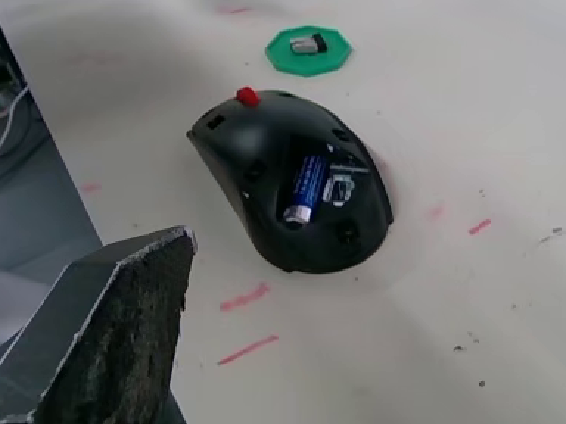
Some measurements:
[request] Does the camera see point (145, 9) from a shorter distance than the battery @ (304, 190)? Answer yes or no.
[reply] no
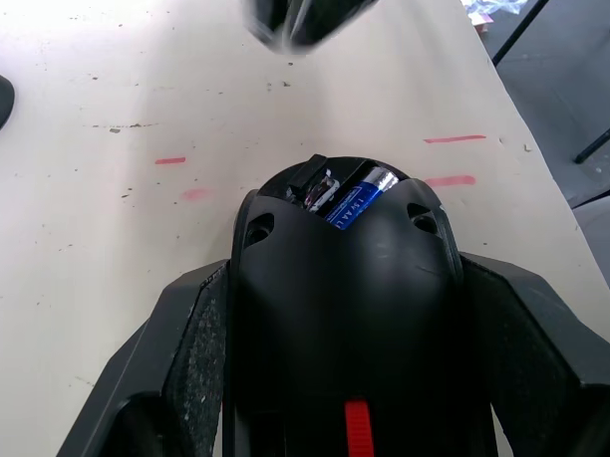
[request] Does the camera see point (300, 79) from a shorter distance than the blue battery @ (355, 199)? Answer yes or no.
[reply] no
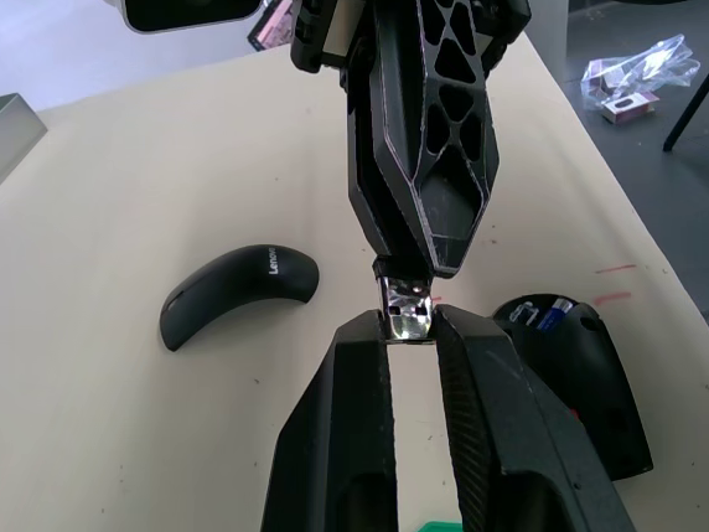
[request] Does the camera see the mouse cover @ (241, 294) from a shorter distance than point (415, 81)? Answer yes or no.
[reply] no
